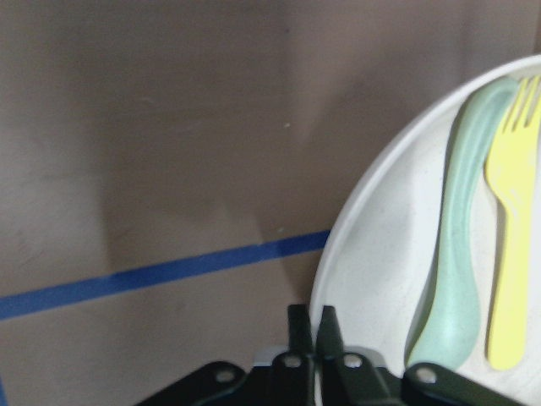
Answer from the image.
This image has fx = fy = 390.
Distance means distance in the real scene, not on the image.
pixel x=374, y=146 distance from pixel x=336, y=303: 3.6 in
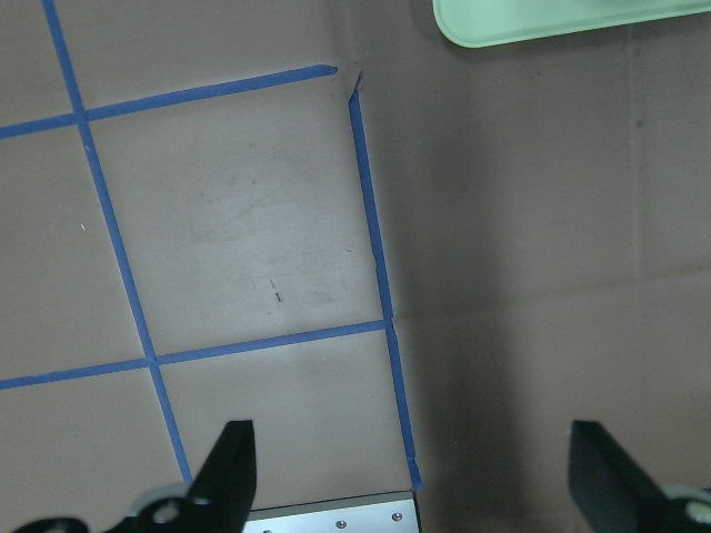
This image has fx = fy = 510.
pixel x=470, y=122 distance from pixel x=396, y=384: 10.4 in
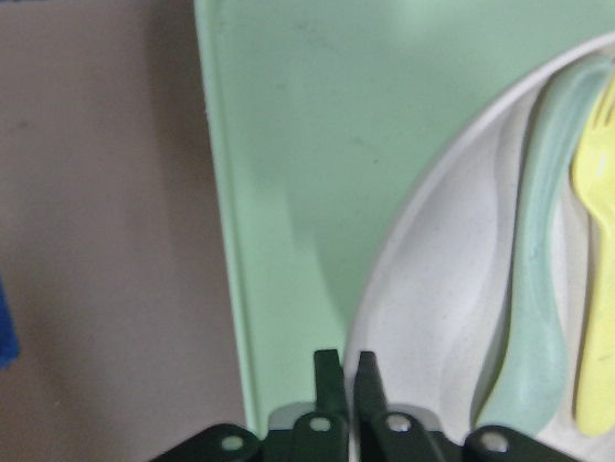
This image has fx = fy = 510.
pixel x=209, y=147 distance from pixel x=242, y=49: 1.6 in
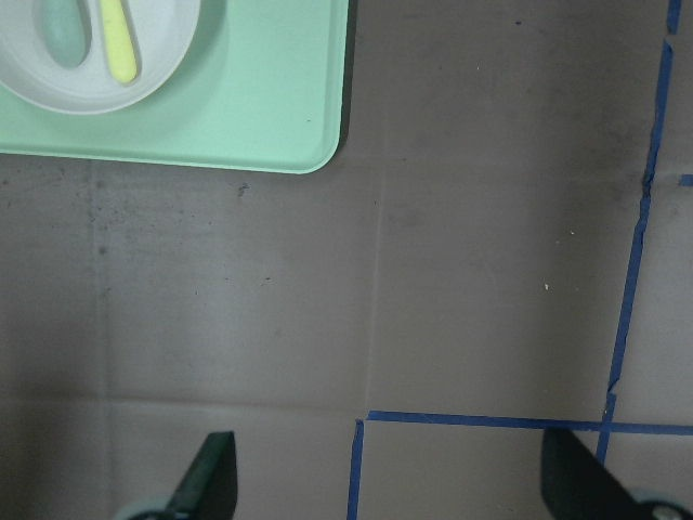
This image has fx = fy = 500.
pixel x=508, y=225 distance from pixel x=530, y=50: 5.8 in
